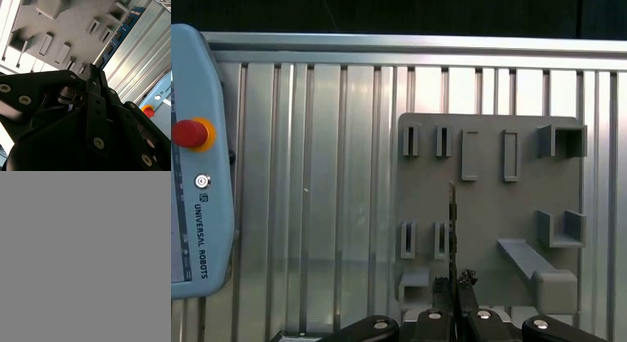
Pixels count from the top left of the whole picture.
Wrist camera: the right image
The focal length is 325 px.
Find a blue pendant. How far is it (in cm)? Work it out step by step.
Location: (210, 162)
Edges: (202, 36), (202, 296)
Apparent size = 296 - 36 = 260 px
Actual size ≈ 28.1 cm
Distance = focal length · actual size / apparent size = 325 · 28.1 / 260 = 35.1 cm
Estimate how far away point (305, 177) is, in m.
0.375
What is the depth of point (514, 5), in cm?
119.4
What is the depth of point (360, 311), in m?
0.371
